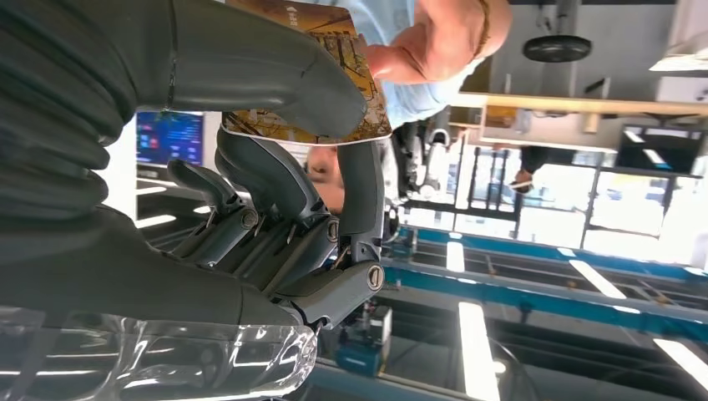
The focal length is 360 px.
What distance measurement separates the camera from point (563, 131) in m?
2.28

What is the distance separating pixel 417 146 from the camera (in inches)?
68.74

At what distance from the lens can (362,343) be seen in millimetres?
1826
